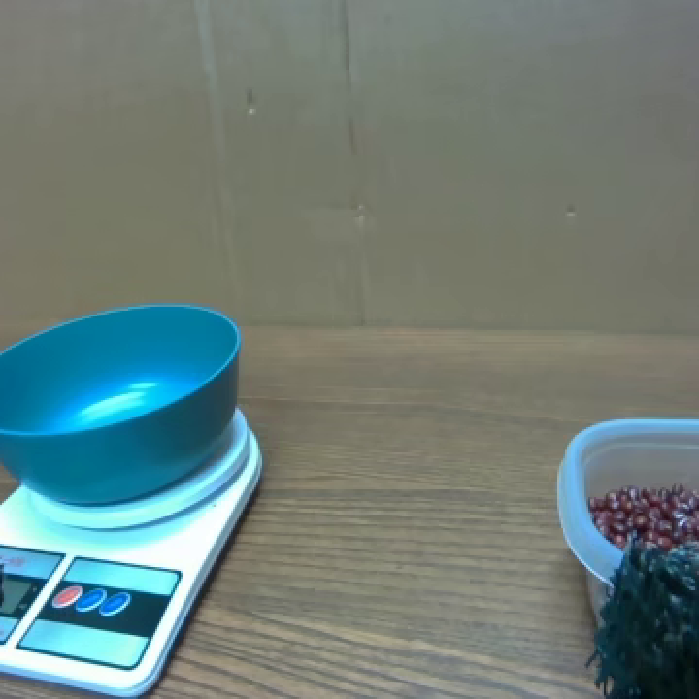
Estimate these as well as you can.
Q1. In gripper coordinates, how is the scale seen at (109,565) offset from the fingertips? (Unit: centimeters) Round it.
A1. left by 11; down by 18; forward by 19

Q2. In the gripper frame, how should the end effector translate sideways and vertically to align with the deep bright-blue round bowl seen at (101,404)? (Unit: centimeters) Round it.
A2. left by 15; down by 16

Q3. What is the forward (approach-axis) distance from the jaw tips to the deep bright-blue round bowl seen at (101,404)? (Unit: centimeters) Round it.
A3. 33

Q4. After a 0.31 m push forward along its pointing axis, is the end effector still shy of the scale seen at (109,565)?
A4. No.

